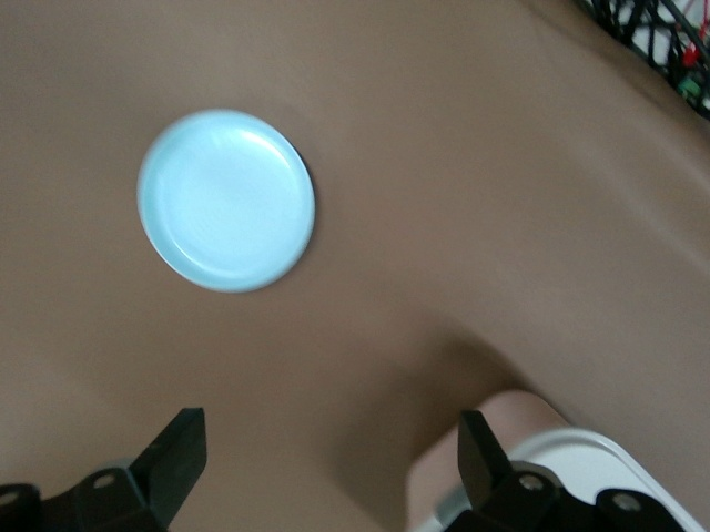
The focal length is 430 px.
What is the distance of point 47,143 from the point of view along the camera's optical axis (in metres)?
0.464

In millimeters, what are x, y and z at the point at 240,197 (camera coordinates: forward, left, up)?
(463, 127, 79)

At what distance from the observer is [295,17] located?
43.8cm

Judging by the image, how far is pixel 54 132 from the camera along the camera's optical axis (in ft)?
1.514

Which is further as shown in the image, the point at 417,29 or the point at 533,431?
the point at 417,29

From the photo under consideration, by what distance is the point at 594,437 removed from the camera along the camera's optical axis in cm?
34.9

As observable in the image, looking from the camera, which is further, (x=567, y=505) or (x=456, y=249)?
(x=456, y=249)

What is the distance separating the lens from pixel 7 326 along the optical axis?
1.636ft

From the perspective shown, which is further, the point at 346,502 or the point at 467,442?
the point at 346,502

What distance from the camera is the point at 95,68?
1.477 ft

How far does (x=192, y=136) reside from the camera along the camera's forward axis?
1.473 feet

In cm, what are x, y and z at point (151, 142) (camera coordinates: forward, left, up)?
(46.1, 22.4, 13.9)

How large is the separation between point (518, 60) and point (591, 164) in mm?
134

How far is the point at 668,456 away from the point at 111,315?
2.210ft

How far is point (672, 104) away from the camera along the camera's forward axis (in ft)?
1.449

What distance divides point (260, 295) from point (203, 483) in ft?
0.825

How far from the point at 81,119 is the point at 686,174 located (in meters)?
0.649
